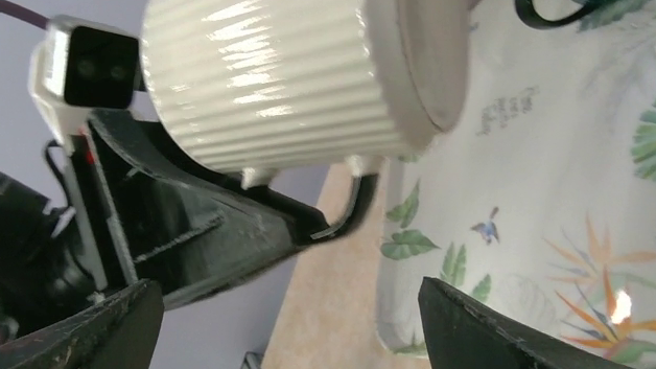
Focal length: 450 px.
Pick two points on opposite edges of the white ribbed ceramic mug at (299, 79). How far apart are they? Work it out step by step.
Actual span ≈ 11.0 cm
Edge pixels: (145, 79), (466, 79)
Apparent span = 466 - 145 = 321 px
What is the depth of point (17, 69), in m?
0.56
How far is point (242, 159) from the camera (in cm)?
16.4
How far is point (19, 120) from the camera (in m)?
0.57
